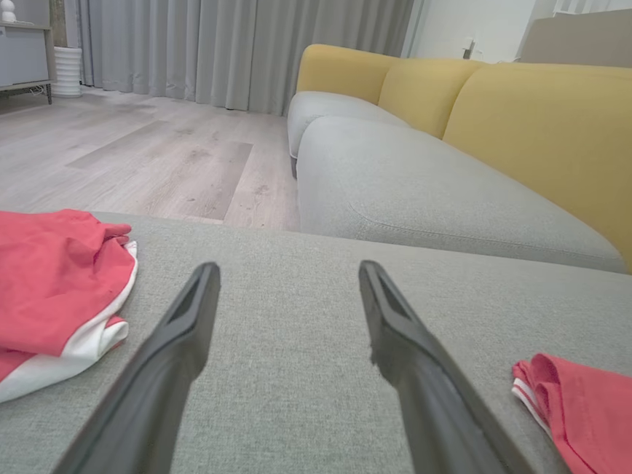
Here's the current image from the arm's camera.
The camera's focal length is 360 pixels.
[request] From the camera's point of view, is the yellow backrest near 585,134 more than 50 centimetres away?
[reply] Yes
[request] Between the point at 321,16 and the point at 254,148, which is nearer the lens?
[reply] The point at 254,148
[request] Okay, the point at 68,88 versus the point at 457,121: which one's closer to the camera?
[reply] The point at 457,121
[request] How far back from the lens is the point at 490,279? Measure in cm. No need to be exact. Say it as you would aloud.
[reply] Thirty-eight centimetres
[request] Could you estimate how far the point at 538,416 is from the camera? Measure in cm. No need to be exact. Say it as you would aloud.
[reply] Twenty-two centimetres
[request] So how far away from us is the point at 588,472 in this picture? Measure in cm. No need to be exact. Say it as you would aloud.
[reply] Eighteen centimetres
